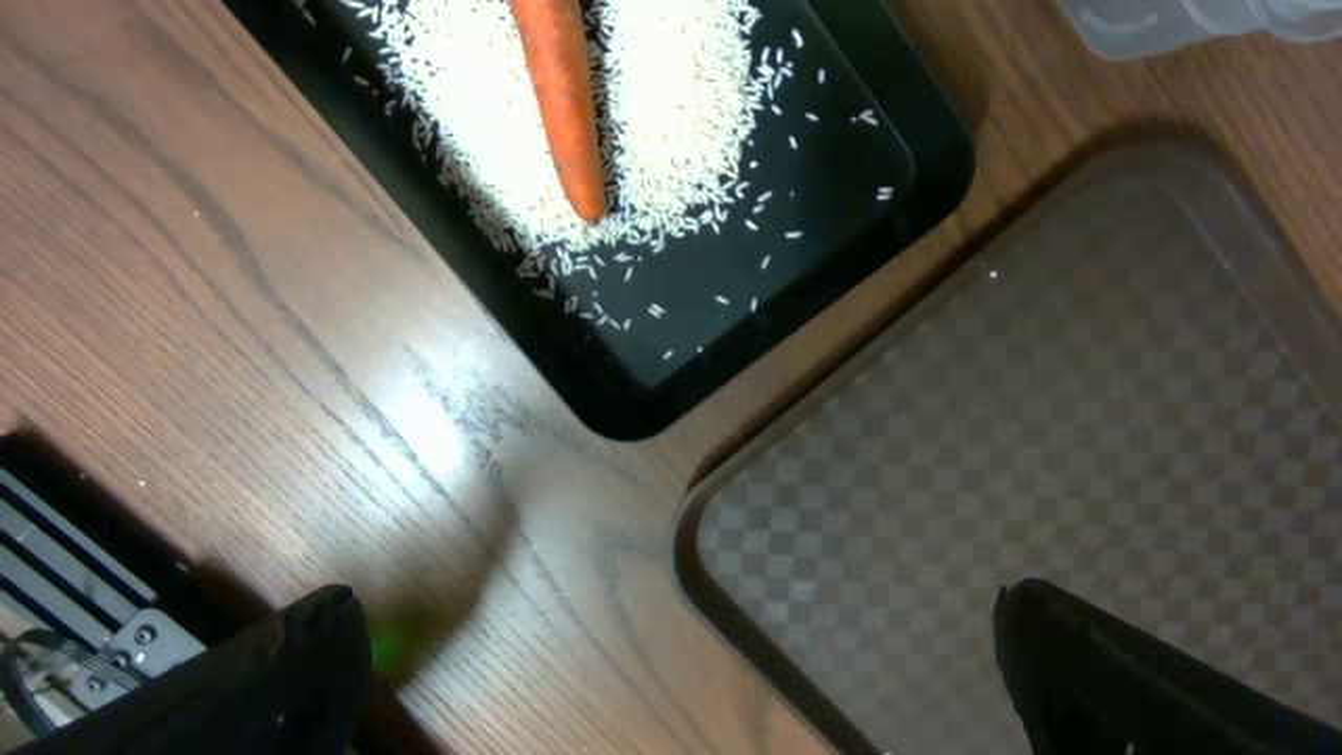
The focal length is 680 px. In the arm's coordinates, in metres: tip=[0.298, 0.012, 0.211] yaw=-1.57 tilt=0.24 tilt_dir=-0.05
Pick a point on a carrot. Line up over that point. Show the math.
Carrot: pixel (567, 42)
Where the gripper would land: (667, 347)
Offset right in the picture ≈ -0.040 m
Offset up in the picture ≈ 0.123 m
Picture right, in the arm's axes = (cos(yaw), sin(yaw)) = (cos(-1.57), sin(-1.57)) = (0.001, -1.000)
Picture up, in the arm's axes = (-sin(yaw), cos(yaw)) = (1.000, 0.001)
Move = offset right × picture right + offset up × picture up = -0.040 × (0.001, -1.000) + 0.123 × (1.000, 0.001) = (0.123, 0.040) m
Goal = tip + move = (0.298, 0.012) + (0.123, 0.040) = (0.421, 0.052) m
Distance to move = √(0.123² + 0.040²) = 0.129 m
Lined up to begin with (within 0.02 m)? 0.129 ≥ 0.02, so no
